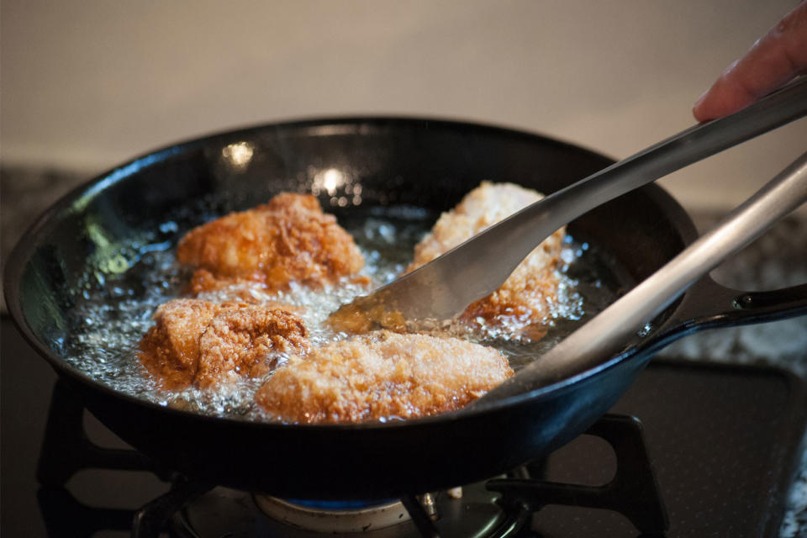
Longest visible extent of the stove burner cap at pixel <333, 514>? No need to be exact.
5cm

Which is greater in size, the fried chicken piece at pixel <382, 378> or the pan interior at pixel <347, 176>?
the pan interior

